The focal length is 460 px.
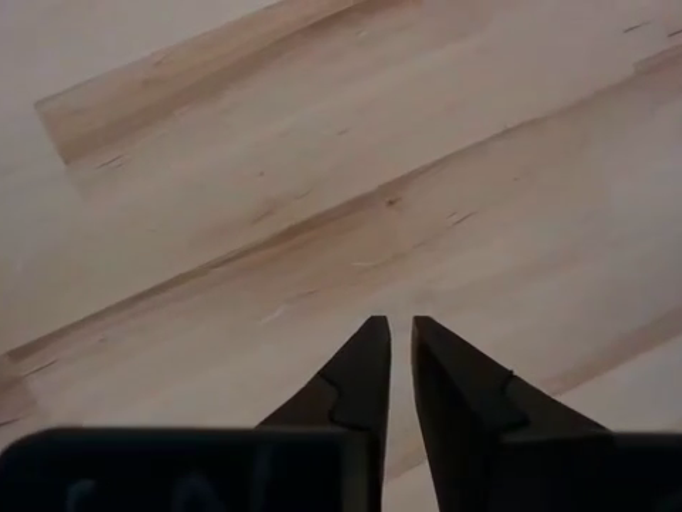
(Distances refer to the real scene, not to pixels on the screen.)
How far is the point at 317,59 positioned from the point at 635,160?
168 millimetres

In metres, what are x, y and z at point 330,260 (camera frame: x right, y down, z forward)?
(-0.005, 0.002, 0.218)

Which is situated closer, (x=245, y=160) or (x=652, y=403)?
(x=245, y=160)

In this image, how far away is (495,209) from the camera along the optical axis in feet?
0.736

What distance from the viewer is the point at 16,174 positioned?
0.201m

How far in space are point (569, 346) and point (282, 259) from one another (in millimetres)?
156

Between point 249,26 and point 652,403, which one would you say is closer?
point 249,26

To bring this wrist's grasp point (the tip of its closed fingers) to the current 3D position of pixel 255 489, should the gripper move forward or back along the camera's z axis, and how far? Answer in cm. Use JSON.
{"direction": "back", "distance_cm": 7.2}

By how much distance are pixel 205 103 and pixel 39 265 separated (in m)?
0.102

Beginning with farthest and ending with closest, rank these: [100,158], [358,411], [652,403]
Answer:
1. [652,403]
2. [100,158]
3. [358,411]

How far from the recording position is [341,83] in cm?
21.1

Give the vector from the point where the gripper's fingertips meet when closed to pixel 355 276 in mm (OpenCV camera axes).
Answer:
(-7, -10, 112)

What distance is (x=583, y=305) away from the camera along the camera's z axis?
23.5 cm

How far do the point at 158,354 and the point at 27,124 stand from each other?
11.4cm

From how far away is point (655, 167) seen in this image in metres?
0.231

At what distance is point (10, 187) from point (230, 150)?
94mm

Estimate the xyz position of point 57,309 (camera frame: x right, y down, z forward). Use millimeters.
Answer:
(-126, 24, 207)

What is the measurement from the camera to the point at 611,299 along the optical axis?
237 millimetres

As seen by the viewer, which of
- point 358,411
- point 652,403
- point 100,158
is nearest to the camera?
point 358,411

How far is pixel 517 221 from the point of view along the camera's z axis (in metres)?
0.226

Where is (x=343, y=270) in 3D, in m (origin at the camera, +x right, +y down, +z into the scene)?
(0.001, 0.007, 0.219)

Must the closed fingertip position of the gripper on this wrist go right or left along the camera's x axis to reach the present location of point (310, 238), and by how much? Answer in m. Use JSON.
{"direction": "left", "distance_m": 0.028}

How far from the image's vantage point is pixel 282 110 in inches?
8.25

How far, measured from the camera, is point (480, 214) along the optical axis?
0.734ft

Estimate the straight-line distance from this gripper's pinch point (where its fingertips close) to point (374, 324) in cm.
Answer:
1.4

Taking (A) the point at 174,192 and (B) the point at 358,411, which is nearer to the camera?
(B) the point at 358,411

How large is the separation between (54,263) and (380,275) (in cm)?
14.6
